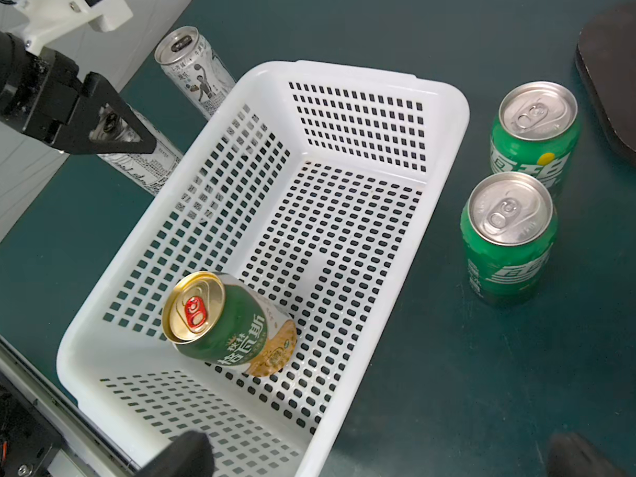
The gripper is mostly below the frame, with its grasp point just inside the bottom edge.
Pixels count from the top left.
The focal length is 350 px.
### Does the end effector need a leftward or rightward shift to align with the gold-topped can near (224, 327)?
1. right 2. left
2

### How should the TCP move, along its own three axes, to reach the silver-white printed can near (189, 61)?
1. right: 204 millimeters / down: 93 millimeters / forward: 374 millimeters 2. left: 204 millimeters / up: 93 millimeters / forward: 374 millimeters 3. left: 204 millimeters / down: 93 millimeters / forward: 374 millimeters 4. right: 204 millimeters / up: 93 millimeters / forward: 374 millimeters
2

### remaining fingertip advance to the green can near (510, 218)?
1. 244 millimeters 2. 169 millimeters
2

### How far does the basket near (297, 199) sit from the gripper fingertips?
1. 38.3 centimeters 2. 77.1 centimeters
1

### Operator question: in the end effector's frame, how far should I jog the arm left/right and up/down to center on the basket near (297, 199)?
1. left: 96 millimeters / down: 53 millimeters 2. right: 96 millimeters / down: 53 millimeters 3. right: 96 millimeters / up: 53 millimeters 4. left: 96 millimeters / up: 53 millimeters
1

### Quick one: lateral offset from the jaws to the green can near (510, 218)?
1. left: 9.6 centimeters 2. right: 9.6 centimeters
2

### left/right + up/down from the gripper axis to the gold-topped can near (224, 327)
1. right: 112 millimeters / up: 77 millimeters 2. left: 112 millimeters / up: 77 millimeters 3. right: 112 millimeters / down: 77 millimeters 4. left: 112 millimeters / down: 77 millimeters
4

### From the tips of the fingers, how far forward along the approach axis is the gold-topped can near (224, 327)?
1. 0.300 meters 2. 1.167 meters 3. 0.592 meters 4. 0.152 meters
4

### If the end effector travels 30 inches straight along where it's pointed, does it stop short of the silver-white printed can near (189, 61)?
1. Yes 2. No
2

